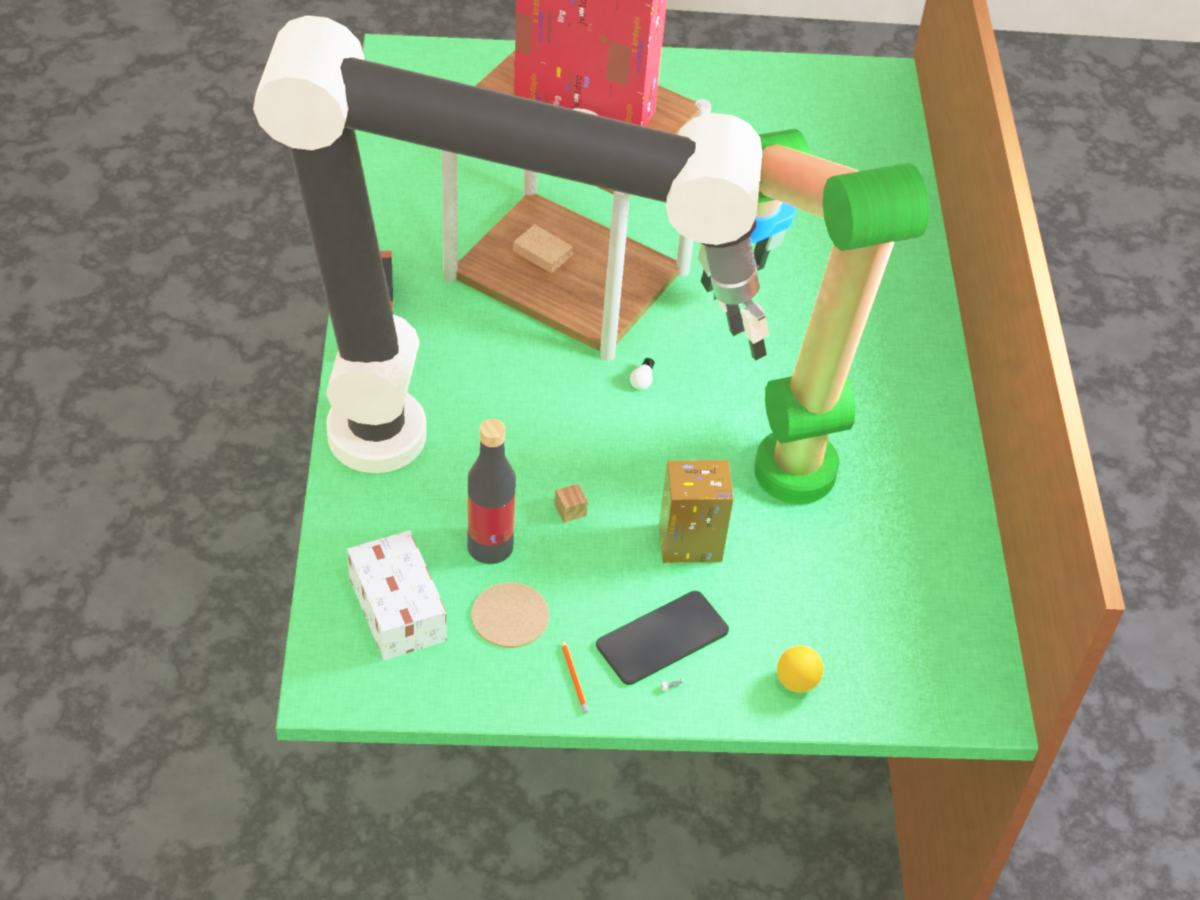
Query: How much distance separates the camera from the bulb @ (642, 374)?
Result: The camera is separated from the bulb @ (642, 374) by 2.55 metres.
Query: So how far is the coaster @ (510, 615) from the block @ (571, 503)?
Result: Measured point to point, the coaster @ (510, 615) and the block @ (571, 503) are 0.18 metres apart.
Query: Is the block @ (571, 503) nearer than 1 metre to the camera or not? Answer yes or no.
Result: no
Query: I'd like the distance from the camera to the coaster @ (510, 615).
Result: The camera is separated from the coaster @ (510, 615) by 2.31 metres.
